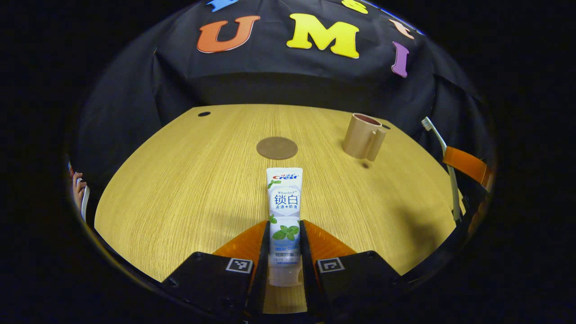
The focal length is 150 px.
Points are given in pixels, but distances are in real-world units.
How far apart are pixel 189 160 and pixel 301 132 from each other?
0.959 ft

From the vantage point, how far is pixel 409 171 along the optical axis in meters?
0.28

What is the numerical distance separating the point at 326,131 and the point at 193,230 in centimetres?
42.1

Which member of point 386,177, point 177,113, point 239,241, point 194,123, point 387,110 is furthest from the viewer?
point 387,110

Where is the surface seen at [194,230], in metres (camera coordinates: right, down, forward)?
(-0.124, 0.100, 0.147)

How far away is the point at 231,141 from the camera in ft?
1.09

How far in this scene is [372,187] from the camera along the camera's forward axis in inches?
9.15

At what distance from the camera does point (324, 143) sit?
0.35 metres

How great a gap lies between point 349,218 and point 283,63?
2.147ft

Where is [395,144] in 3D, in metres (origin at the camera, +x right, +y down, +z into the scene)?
(0.387, -0.081, 0.396)

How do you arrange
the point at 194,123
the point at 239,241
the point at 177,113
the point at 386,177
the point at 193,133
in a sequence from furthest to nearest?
the point at 177,113, the point at 194,123, the point at 193,133, the point at 386,177, the point at 239,241

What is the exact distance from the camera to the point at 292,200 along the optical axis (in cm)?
14.3

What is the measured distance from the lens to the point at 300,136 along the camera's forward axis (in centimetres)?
37.1

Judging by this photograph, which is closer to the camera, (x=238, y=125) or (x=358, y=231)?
(x=358, y=231)

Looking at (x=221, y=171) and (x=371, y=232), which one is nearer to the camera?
(x=371, y=232)

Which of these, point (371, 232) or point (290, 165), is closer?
point (371, 232)

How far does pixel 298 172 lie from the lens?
151 millimetres

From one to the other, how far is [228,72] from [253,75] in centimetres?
11.2

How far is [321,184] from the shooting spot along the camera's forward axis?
0.775 ft

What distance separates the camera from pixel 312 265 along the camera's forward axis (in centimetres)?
7.2

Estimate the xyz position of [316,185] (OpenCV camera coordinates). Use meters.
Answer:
(0.050, 0.038, 0.234)

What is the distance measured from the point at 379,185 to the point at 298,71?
1.915ft

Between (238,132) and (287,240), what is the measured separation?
1.108 ft
